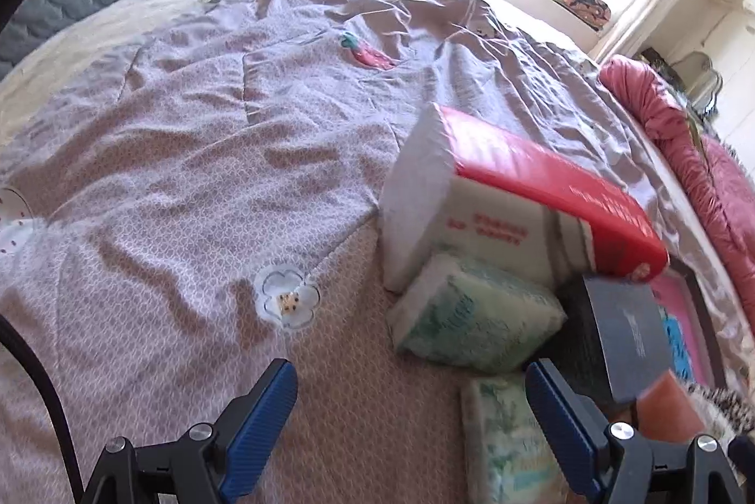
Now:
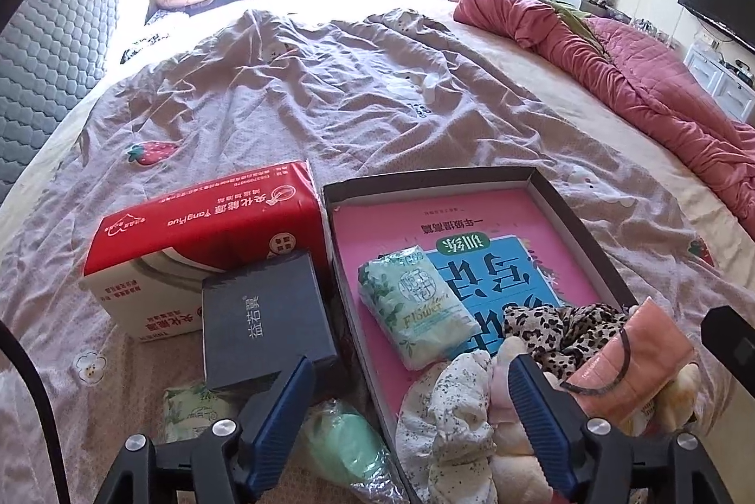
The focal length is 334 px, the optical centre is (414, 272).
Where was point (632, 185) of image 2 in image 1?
[722, 306]
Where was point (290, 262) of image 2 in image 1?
[641, 291]
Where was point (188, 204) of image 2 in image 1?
[576, 177]
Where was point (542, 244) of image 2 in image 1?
[686, 332]
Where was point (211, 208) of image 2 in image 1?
[603, 202]
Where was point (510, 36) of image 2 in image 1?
[641, 120]
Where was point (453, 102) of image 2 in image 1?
[634, 177]
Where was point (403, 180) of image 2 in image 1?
hidden
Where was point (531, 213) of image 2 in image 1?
[682, 304]
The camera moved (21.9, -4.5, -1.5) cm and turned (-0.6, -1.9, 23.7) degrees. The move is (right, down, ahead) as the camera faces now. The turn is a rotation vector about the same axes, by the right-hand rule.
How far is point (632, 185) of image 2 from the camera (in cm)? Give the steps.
Match in image 1: (722, 306)
Lens distortion: too large to triangulate
Depth by eye: about 38.8 cm
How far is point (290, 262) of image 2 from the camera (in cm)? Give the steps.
Match in image 1: (641, 291)
Lens distortion: too large to triangulate
Depth by eye: about 18.9 cm
